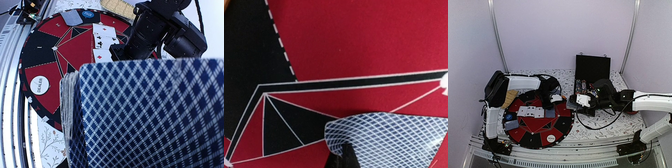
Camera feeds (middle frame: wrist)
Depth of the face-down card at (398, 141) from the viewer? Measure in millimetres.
88mm
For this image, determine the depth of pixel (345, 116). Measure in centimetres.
8.6cm
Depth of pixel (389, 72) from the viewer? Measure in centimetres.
7.5cm
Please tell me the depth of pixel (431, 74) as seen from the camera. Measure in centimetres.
7.3cm
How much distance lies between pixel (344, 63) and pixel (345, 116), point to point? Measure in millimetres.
30mm
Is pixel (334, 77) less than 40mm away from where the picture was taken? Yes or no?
no
